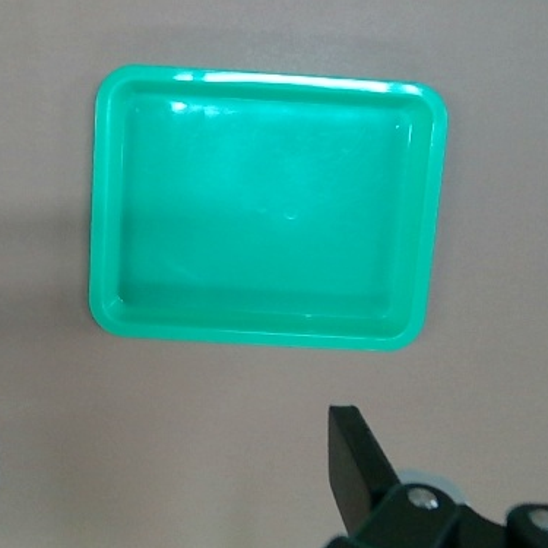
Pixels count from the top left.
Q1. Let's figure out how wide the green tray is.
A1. Best guess: 334 millimetres.

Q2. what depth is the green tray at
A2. 570 millimetres from the camera.

